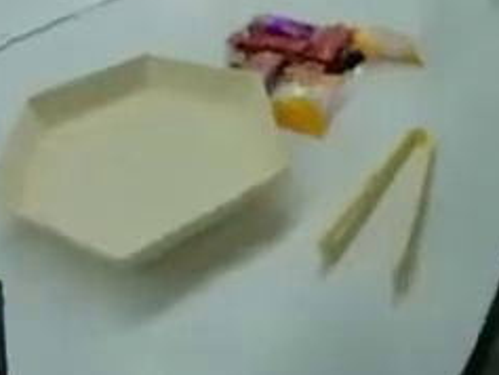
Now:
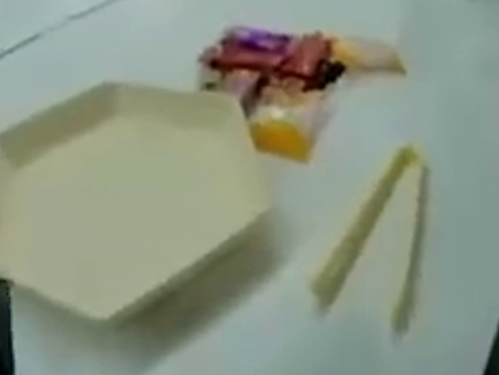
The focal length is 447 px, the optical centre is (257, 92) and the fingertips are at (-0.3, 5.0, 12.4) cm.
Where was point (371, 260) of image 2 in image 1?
[376, 226]
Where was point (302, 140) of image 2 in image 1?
[319, 117]
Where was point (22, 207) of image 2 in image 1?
[50, 164]
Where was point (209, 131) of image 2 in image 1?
[233, 105]
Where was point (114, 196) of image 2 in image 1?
[140, 157]
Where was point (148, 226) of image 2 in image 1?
[170, 183]
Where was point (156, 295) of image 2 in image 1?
[175, 240]
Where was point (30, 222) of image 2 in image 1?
[58, 176]
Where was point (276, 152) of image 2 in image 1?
[295, 128]
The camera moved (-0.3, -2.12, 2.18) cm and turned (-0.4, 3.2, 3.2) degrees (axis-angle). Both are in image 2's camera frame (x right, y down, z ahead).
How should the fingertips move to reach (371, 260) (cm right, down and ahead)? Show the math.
Match in image 1: (376, 226)
Lens distortion: too large to triangulate
Depth by eye ≈ 24.7 cm
Right of the camera ≈ 6.8 cm
Down from the camera ≈ 10.0 cm
Offset = (right, down, depth) - fingertips = (6.8, 10.0, 24.7) - (-0.3, 5.0, 12.4) = (7.1, 5.0, 12.3) cm
Between the fingers? no
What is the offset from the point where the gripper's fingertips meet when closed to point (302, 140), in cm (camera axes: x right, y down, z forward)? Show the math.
Match in image 1: (319, 117)
Lens distortion: small
Corrected for the turn = (319, 117) rotated by (0.4, -3.2, -3.2) degrees = (295, 111)
Disparity in y = 111 - 140 = -29 px
Pixels from centre = 111 - 92 = 19 px
Depth = (focal length * move down - pixels from centre * move ahead) / disparity = (447 * (-2.12) - 19 * 2.18) / (-29) = (-947.64 - 41.42) / (-29) = -989.06 / (-29) = 34.1 cm
Right of the camera = (x - centre x) * depth / focal length = (302 - 257) * 34.1 / 447 = 3.4 cm
Down from the camera = (y - centre y) * depth / focal length = (140 - 92) * 34.1 / 447 = 3.7 cm
Offset = (right, down, depth) - fingertips = (3.4, 3.7, 34.1) - (-0.3, 5.0, 12.4) = (3.7, -1.3, 21.7) cm
Between the fingers? no
